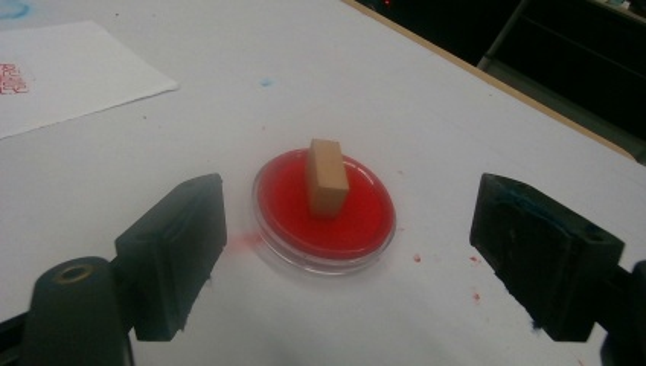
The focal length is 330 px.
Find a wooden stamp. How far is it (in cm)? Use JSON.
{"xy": [328, 177], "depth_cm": 15.5}
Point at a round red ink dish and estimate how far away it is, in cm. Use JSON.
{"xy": [284, 227], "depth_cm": 15.7}
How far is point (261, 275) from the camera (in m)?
0.154
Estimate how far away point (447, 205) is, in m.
0.227
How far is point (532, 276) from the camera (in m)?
0.074
